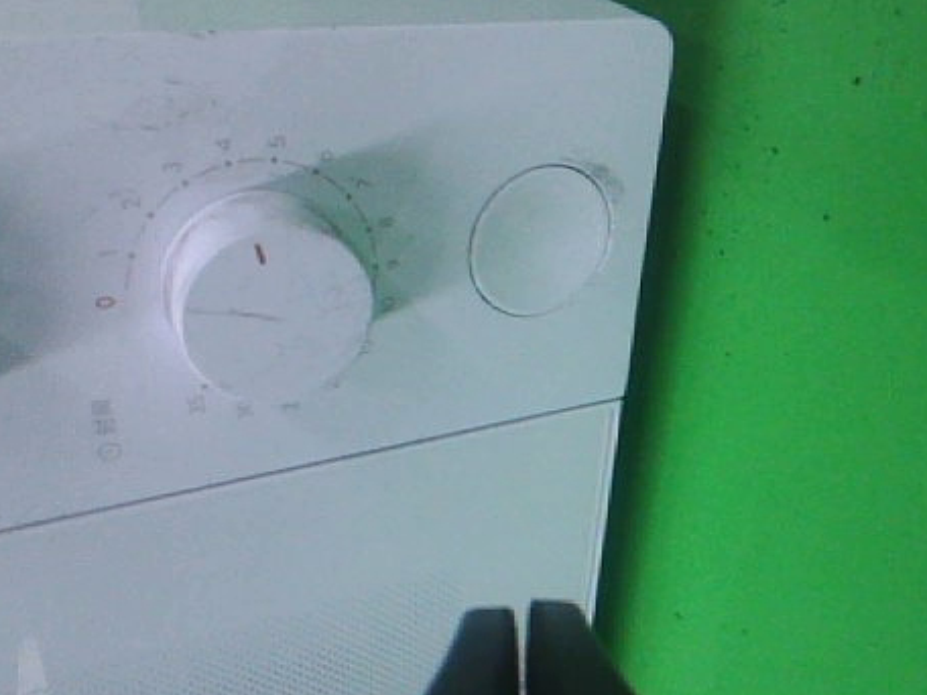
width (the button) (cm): 3
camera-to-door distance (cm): 24
